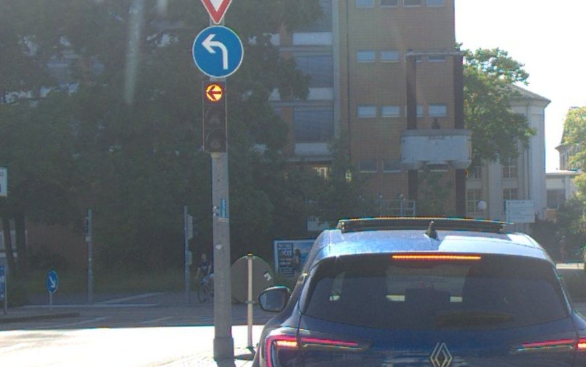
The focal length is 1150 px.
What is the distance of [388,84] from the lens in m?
79.7

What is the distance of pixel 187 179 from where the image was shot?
5252 centimetres

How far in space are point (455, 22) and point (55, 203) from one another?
3693 centimetres

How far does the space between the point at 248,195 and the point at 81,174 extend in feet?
25.9

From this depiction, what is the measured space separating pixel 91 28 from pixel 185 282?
11664 mm

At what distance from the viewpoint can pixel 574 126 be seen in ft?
254

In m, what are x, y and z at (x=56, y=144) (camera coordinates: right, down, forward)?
(-9.89, -1.55, 50.29)

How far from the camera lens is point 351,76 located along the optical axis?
79927mm

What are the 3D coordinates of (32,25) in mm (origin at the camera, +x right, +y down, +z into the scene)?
(-10962, -6367, 51008)

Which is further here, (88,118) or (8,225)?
(8,225)

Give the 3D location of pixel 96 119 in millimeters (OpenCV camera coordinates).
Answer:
(-8673, -2694, 53072)

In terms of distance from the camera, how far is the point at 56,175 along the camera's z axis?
50690mm

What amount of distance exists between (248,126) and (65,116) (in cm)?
858

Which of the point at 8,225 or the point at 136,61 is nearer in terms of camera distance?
the point at 136,61

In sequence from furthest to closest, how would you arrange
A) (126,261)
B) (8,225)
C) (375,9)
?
(375,9)
(126,261)
(8,225)

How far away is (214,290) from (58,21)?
14003mm

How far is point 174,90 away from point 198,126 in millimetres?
13218

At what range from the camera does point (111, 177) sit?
51.3 meters

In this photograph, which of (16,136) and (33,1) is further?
(33,1)

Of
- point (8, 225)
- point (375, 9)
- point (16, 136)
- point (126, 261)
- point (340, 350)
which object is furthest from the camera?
point (375, 9)

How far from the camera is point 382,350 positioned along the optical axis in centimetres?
482

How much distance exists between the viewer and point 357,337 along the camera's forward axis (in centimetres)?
491

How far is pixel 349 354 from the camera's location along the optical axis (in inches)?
191
